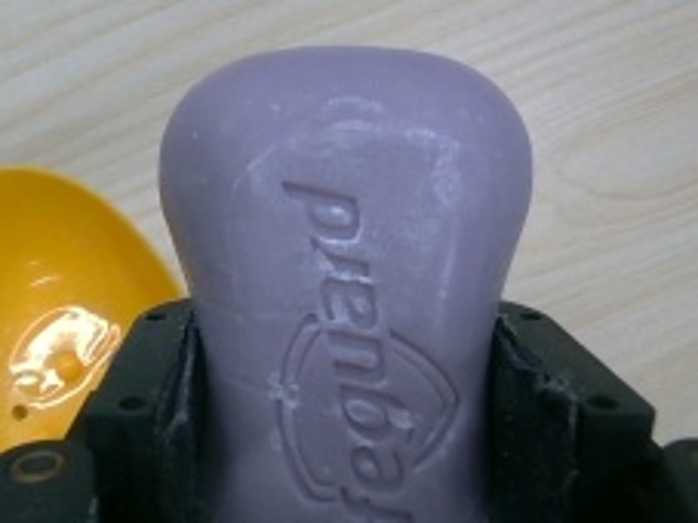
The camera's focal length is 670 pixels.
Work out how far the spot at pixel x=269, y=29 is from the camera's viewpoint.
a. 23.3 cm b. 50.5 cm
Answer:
a. 23.3 cm
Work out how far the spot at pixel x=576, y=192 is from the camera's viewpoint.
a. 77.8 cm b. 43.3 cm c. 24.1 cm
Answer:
c. 24.1 cm
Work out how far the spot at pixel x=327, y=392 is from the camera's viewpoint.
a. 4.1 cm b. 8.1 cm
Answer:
b. 8.1 cm
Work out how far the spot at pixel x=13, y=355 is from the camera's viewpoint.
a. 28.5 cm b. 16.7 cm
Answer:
b. 16.7 cm
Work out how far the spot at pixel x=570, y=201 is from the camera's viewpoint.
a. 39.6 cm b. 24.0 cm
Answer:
b. 24.0 cm
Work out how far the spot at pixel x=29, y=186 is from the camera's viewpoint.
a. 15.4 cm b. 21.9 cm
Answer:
a. 15.4 cm
